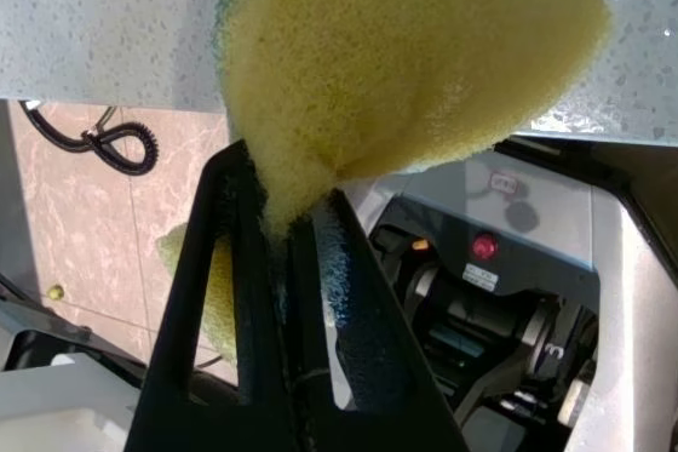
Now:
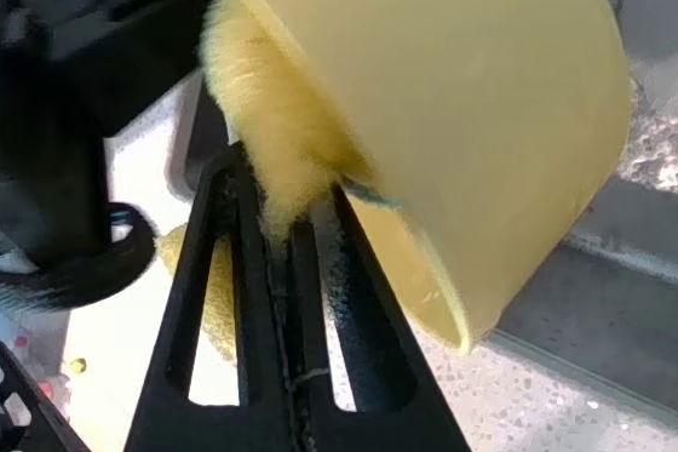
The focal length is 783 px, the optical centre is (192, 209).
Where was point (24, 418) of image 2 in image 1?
out of view
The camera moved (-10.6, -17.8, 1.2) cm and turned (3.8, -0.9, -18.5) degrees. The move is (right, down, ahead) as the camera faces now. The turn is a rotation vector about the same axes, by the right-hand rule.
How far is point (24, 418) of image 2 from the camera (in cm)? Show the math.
Same point in image 1: out of view, so can't triangulate
Estimated depth ≈ 64.7 cm
